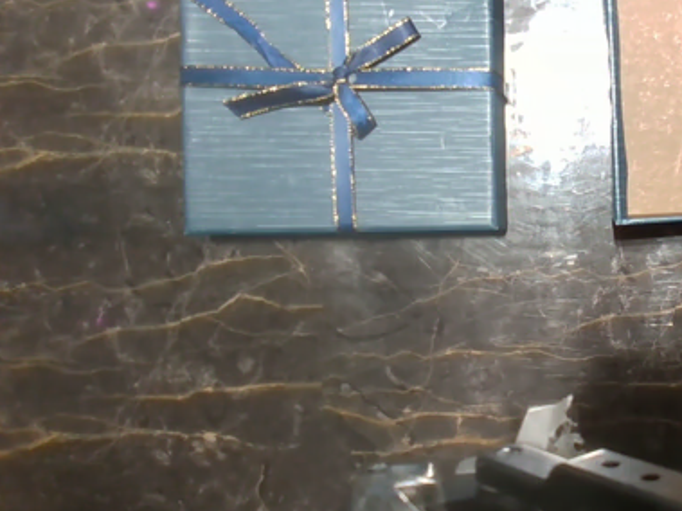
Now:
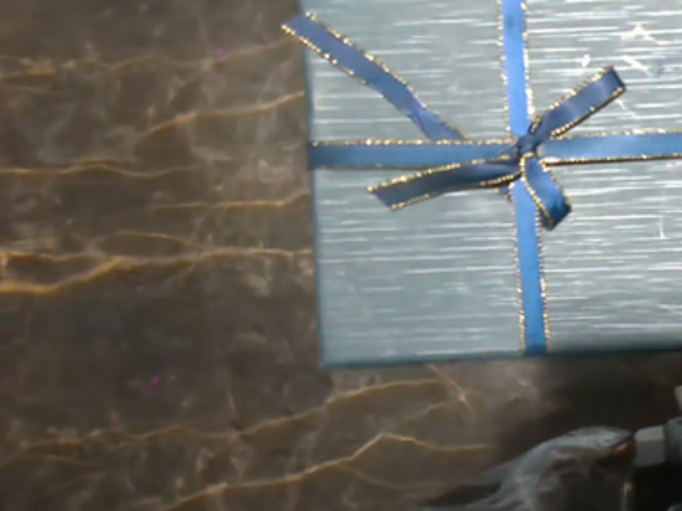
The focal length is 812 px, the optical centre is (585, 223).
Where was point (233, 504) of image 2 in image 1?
[125, 343]
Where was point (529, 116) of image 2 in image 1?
[346, 52]
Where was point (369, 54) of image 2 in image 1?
[229, 2]
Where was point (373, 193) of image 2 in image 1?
[226, 105]
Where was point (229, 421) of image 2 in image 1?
[124, 280]
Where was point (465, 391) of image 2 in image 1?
[303, 264]
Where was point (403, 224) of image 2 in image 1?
[250, 130]
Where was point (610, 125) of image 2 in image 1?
[408, 62]
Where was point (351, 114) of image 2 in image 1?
[214, 46]
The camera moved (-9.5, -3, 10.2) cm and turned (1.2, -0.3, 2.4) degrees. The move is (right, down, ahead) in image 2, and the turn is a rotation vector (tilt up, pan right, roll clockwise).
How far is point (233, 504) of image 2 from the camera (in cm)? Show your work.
Same point in image 1: (125, 343)
Lens distortion: small
Corrected for the turn = (125, 343) rotated by (-1.2, 0.3, -2.4) degrees = (135, 379)
Shift in y = 379 - 504 = -125 px
Pixels from centre = 379 - 223 = 156 px
Depth = (focal length * move down - pixels from centre * move ahead) / shift = (812 * (-3) - 156 * 10.2) / (-125) = (-2436 - 1591.2) / (-125) = -4027.2 / (-125) = 32.2 cm
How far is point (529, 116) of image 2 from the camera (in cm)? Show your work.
Same point in image 1: (346, 52)
Lens distortion: small
Corrected for the turn = (346, 52) rotated by (-1.2, 0.3, -2.4) degrees = (345, 80)
Shift in x = 345 - 529 = -184 px
Pixels from centre = 345 - 585 = -240 px
Depth = (focal length * move right - pixels from centre * move ahead) / shift = (812 * (-9.5) - (-240) * 10.2) / (-184) = (-7714 - (-2448)) / (-184) = -5266 / (-184) = 28.6 cm
